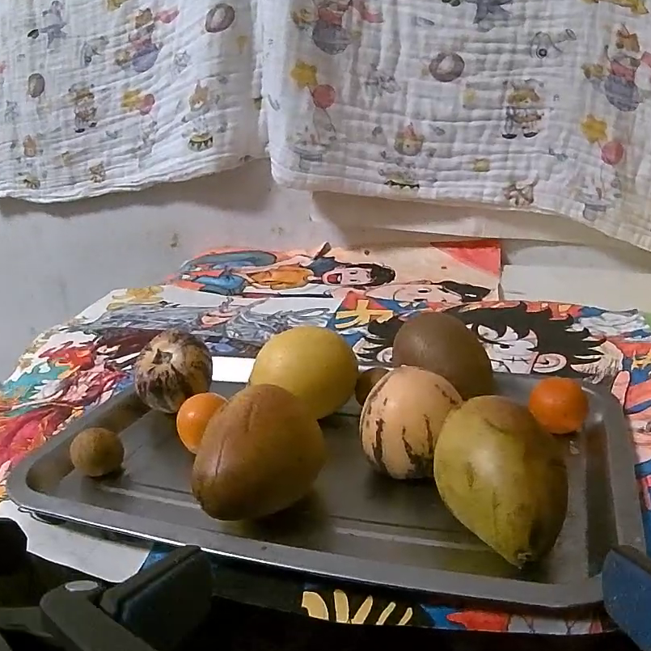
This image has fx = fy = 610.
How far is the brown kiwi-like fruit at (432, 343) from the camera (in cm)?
34.9
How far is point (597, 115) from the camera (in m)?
0.543
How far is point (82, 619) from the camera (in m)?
0.074
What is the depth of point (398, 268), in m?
0.652
